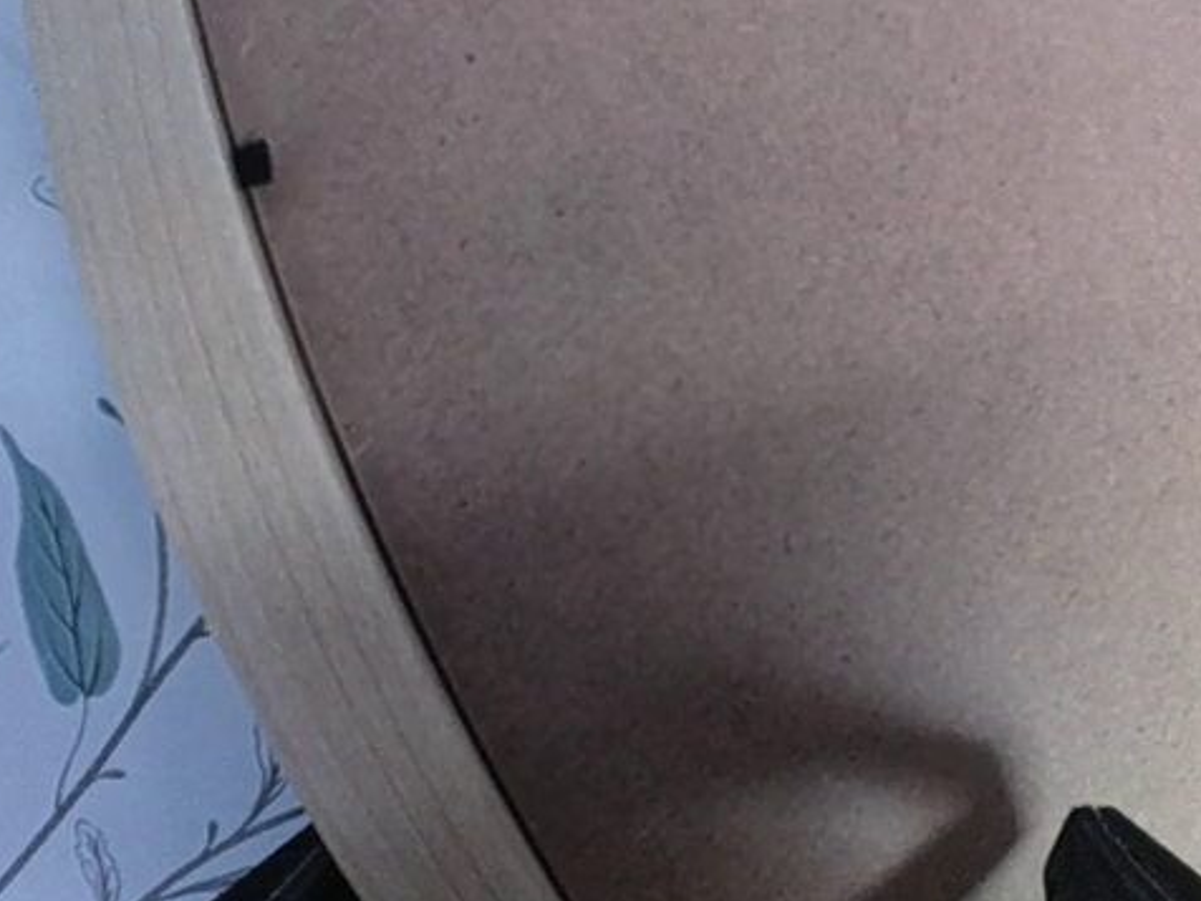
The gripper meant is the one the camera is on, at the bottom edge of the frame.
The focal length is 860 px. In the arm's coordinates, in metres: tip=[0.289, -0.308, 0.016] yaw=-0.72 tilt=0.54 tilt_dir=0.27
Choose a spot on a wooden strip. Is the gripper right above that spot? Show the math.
Wooden strip: at (258, 503)
Where the gripper would land: (721, 865)
Gap right in the picture ≈ -0.045 m
Gap up in the picture ≈ 0.045 m
Picture right, in the arm's axes = (cos(yaw), sin(yaw)) = (cos(-0.72), sin(-0.72)) = (0.752, -0.659)
Picture up, in the arm's axes = (-sin(yaw), cos(yaw)) = (0.659, 0.752)
Move = gap right × picture right + gap up × picture up = -0.045 × (0.752, -0.659) + 0.045 × (0.659, 0.752) = (-0.004, 0.063) m
Target = tip + move = (0.289, -0.308) + (-0.004, 0.063) = (0.285, -0.245) m
Length of the move = √((-0.004)² + 0.063²) = 0.063 m
Lined up (within 0.02 m)? 0.063 ≥ 0.02, so no
